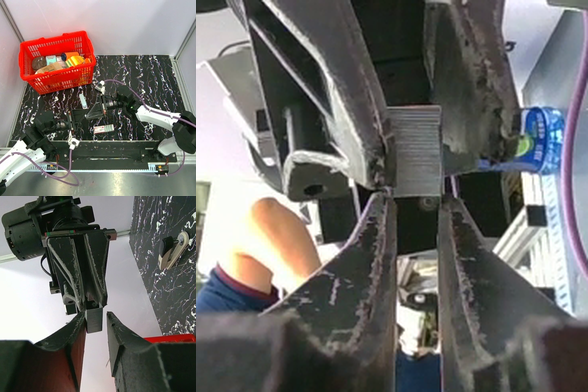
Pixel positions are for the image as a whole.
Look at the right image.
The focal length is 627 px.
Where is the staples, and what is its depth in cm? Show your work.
Location: (419, 152)
Edge pixels: (413, 105), (417, 196)
Size in the image = sqrt((417 - 413)^2 + (196 - 105)^2) = 91 px
True size ≈ 2.0 cm
Depth = focal length * true size / size in the image = 627 * 2.0 / 91 = 13.8 cm
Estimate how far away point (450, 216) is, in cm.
12.5
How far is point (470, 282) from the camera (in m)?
0.09
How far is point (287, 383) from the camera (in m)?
0.04
